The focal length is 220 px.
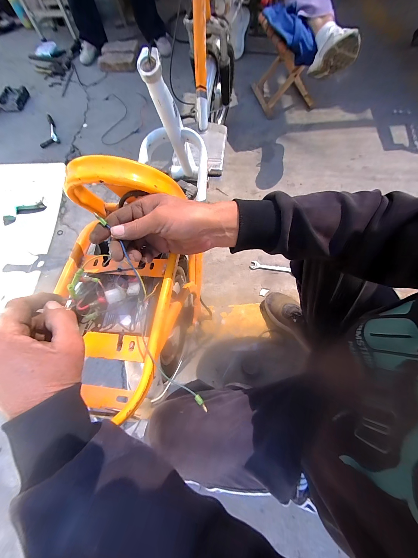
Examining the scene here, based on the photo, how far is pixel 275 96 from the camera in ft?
3.76

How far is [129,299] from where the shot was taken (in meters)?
0.29

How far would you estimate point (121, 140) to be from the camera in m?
1.21

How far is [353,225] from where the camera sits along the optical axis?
0.921ft

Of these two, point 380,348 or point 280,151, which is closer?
point 380,348

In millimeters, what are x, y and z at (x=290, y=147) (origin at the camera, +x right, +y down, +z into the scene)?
(400, -646, 1054)

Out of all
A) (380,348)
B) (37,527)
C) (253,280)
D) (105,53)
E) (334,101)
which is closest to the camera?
(37,527)

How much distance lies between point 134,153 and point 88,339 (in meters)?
1.15

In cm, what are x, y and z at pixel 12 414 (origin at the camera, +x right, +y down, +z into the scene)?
(-16.8, 11.6, 18.4)

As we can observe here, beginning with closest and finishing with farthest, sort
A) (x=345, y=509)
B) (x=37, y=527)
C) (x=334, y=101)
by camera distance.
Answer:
(x=37, y=527)
(x=345, y=509)
(x=334, y=101)

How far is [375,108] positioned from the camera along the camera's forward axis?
1.11 m

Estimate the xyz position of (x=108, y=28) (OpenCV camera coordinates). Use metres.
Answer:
(-0.752, -1.875, 1.613)

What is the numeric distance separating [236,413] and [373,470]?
0.22 meters

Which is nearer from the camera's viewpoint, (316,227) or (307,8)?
(316,227)

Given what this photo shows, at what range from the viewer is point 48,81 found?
1.35m

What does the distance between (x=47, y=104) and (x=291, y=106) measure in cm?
138.3

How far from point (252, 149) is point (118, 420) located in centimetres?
120.5

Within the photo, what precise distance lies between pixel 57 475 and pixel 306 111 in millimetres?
1555

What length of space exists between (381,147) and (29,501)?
1503 millimetres

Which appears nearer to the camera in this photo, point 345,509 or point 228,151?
point 345,509

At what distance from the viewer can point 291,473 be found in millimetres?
362

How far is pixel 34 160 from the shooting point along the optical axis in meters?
1.11

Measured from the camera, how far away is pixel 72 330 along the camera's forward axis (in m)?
0.21
